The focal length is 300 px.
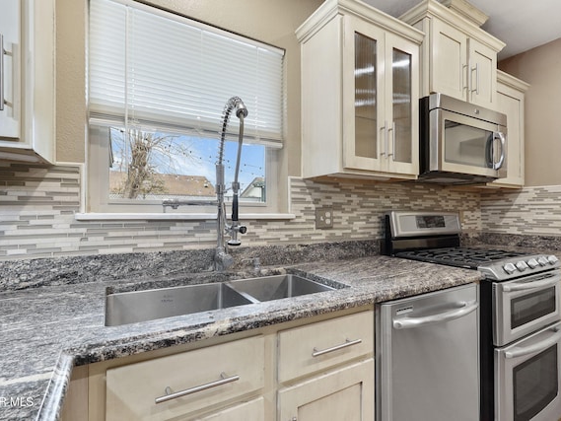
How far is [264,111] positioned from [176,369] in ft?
4.31

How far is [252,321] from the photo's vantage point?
807 mm

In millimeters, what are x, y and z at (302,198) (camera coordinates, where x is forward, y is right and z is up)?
(1681, 122, 67)

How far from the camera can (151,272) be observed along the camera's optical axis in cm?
126

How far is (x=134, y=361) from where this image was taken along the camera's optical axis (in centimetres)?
69

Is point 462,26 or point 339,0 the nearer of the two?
point 339,0

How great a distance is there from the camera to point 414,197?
7.11 feet

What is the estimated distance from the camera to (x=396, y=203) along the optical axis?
2060 millimetres

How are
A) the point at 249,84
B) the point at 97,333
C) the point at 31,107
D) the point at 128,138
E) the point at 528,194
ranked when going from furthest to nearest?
the point at 528,194 → the point at 249,84 → the point at 128,138 → the point at 31,107 → the point at 97,333

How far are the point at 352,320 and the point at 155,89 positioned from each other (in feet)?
4.21

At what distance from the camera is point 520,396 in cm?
144

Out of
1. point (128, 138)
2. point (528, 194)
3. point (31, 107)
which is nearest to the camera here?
point (31, 107)

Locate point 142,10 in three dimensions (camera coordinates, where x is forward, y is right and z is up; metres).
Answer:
(1.32, -0.61, 0.88)

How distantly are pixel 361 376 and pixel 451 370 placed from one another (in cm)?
48

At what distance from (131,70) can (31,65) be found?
0.53 m

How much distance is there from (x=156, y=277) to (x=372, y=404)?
3.15 feet

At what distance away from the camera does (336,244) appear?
5.74 ft

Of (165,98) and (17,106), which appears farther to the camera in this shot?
(165,98)

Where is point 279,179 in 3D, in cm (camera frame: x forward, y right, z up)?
(171, -1, 17)

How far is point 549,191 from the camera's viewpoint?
2238 mm

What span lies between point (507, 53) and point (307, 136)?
2041 mm

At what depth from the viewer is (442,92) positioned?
1722 mm

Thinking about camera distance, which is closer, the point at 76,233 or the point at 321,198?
the point at 76,233
